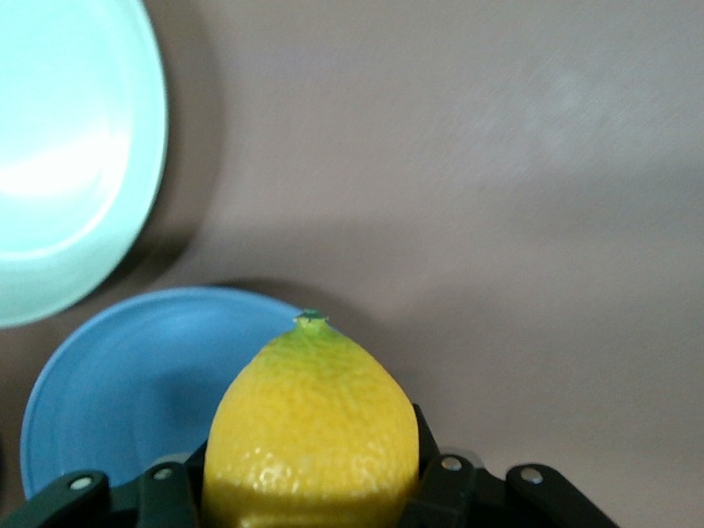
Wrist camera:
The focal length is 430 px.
From the camera, how far is the point at (309,495)?
Answer:
9.3 cm
From the camera, how far is the point at (374,494)?
Answer:
9.7 cm
From the camera, how far is the point at (344,254)?
Answer:
20.2 cm
